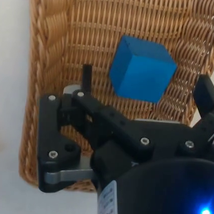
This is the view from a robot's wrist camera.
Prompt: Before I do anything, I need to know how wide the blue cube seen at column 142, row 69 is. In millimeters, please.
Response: About 70 millimeters.

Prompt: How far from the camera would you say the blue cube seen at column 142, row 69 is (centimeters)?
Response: About 30.8 centimeters.

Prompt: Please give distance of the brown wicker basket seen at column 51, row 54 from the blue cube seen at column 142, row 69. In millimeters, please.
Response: About 93 millimeters.

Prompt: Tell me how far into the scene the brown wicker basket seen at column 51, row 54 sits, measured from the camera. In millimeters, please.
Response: About 311 millimeters.

